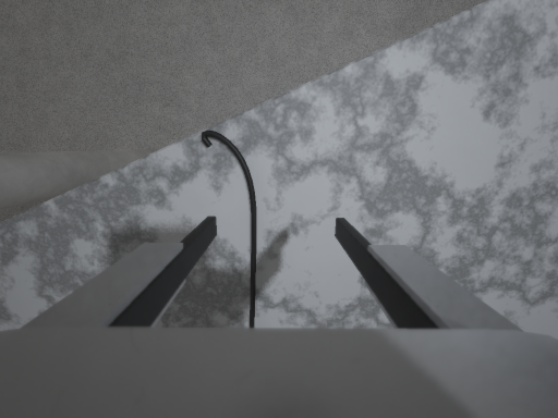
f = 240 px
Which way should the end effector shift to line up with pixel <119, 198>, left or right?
left

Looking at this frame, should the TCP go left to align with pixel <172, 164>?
yep

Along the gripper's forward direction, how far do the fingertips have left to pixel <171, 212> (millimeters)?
101 millimeters

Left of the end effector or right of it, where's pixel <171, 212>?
left

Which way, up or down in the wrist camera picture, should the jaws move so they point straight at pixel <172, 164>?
up

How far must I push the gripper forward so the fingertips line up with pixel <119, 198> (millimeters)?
102 millimeters

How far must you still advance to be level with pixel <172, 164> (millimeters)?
100 millimeters

